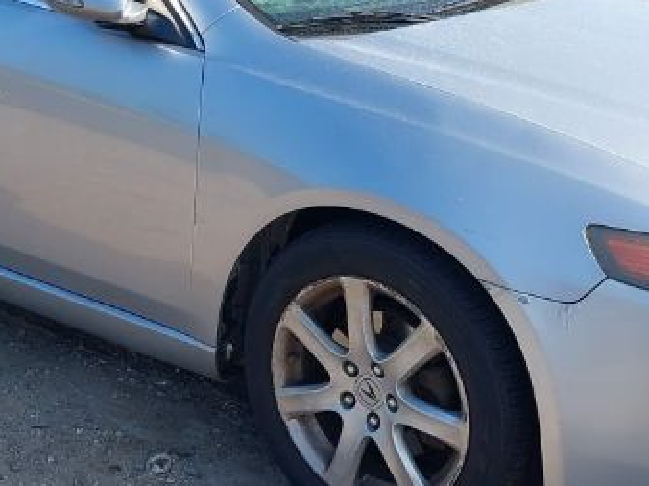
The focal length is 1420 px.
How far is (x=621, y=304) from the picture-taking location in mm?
2831

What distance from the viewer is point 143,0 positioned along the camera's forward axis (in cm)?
352

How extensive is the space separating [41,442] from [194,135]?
1.02 meters

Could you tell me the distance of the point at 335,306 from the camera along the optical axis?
10.9 feet

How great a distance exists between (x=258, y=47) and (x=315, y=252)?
53 cm

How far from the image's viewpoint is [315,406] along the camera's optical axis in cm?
337

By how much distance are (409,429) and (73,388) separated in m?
1.30

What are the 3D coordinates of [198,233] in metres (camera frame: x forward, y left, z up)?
(3.45, 0.31, 0.02)

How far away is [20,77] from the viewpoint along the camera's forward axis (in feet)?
12.2

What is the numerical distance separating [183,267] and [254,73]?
0.53 metres

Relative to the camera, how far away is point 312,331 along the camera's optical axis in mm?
3305

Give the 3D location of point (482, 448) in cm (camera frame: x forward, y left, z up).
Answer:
(305, -34, -44)

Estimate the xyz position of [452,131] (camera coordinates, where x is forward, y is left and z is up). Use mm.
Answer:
(3072, -277, 242)

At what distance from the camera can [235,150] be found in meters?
3.33

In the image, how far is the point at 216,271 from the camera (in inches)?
136

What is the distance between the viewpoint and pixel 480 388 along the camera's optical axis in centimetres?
301

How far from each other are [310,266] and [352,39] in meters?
0.59

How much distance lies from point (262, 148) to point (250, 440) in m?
0.96
